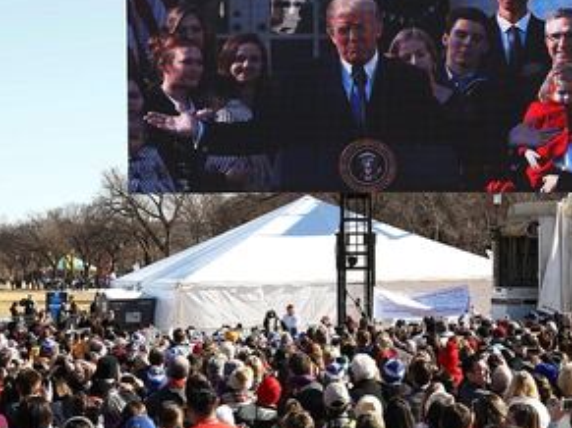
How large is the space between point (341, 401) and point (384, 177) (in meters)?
21.5

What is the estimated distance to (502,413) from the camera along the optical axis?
8.78 m

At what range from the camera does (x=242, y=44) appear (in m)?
31.9

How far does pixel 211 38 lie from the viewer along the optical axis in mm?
31870

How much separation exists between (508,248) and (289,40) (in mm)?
7336

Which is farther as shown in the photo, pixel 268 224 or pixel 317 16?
pixel 268 224

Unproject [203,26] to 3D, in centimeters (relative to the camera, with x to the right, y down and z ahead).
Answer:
(-171, -390, 3195)

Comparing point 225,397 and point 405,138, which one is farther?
point 405,138

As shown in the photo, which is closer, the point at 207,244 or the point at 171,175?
the point at 171,175

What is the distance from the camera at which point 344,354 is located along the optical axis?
16.7 meters

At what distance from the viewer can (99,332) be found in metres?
25.1

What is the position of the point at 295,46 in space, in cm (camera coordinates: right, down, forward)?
(21, -350, 3186)

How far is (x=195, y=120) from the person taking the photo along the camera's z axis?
31469 millimetres

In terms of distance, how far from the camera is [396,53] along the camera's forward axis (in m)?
32.0

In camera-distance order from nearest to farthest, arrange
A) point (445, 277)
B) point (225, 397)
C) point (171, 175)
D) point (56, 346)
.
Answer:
1. point (225, 397)
2. point (56, 346)
3. point (171, 175)
4. point (445, 277)

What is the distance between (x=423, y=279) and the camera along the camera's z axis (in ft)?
121

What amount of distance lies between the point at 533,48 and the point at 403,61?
293 cm

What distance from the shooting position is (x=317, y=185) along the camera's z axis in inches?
1255

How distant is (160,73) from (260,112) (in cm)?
220

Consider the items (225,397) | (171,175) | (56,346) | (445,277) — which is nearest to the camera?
(225,397)

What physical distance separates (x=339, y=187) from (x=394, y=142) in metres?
1.49

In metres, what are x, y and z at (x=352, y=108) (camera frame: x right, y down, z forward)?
(1.39, -2.19, 31.73)

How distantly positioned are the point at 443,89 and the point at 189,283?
8.07 m
